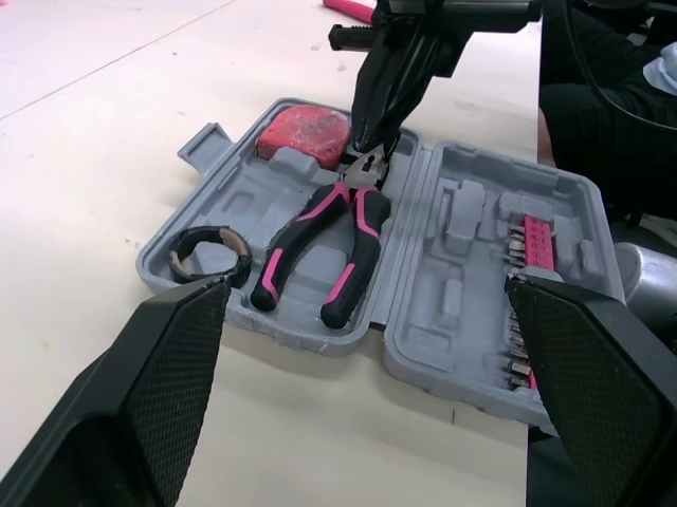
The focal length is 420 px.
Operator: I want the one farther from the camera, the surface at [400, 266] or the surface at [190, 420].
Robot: the surface at [400, 266]
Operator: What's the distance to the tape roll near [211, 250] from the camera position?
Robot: approx. 8.8 in
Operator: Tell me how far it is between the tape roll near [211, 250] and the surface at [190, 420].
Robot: approx. 6.2 in
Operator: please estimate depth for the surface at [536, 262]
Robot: approx. 9.2 in
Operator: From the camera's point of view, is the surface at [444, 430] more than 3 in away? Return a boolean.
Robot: true
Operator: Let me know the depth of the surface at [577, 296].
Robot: approx. 3.0 in
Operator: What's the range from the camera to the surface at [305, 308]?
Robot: approx. 8.2 in
